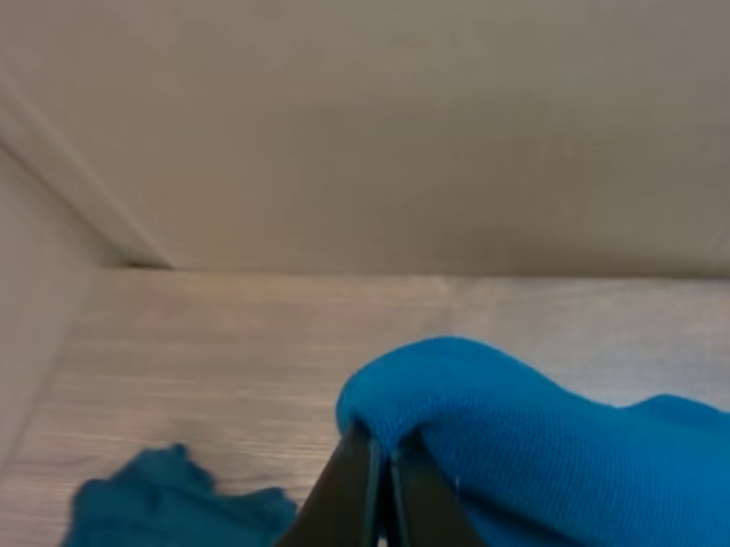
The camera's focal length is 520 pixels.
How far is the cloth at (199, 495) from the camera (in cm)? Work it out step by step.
Real span ≈ 20.5 cm
Edges: (76, 495), (284, 495)
Span in pixels = 284 − 76 = 208 px
Distance = focal length × real span ÷ span in pixels = 520 × 20.5 ÷ 208 = 51.2 cm
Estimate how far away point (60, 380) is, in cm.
65.1
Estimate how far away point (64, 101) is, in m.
0.482
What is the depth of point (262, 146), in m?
0.505
